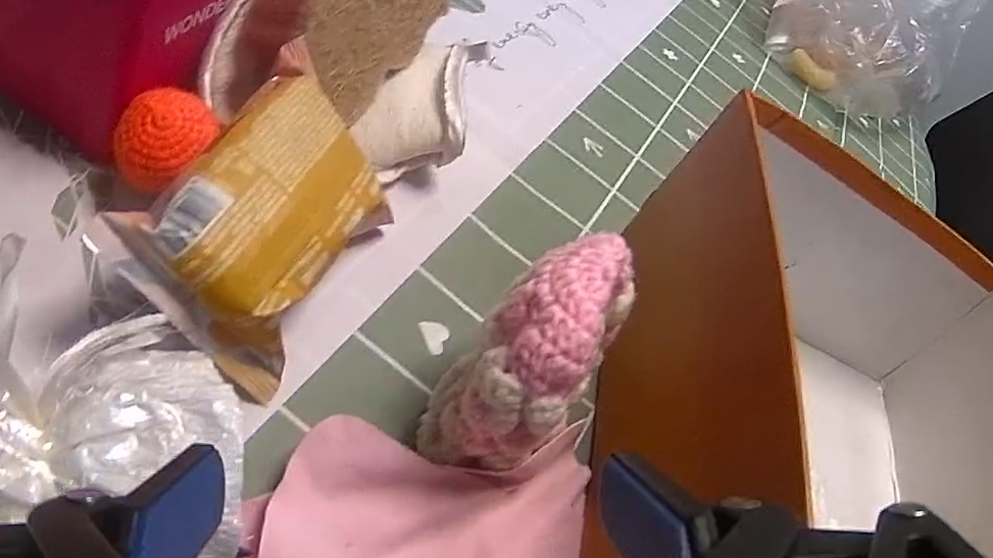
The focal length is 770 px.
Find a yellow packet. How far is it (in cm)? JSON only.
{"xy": [253, 224], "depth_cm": 24.5}
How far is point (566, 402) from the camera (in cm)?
23.4
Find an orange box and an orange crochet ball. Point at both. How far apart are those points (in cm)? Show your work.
Orange box: at (821, 372), depth ≈ 39.8 cm
Orange crochet ball: at (162, 128), depth ≈ 26.9 cm
Difference in the image plane ≈ 34.7 cm
Depth difference = 39.8 - 26.9 = 12.9 cm
Distance = √(difference in the image plane² + depth difference²) = √(34.7² + 12.9²) = 37.0 cm
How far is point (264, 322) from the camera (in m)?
0.247
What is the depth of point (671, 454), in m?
0.248
